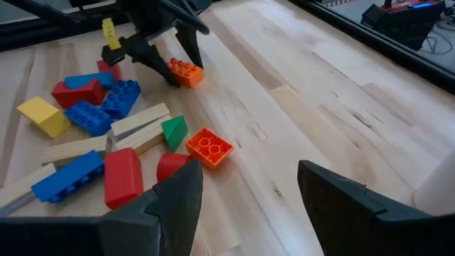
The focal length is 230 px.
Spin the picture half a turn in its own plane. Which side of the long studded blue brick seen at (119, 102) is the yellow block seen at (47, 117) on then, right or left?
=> right
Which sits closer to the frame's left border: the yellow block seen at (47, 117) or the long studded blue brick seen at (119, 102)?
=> the yellow block
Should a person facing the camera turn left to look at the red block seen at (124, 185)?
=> no
